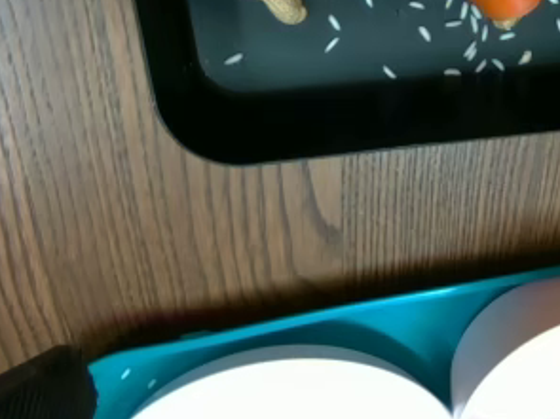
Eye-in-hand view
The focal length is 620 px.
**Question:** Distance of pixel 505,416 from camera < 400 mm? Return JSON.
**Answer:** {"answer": true}

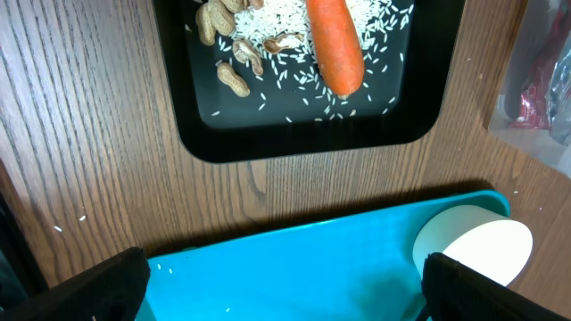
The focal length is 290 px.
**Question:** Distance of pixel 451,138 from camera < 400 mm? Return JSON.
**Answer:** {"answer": true}

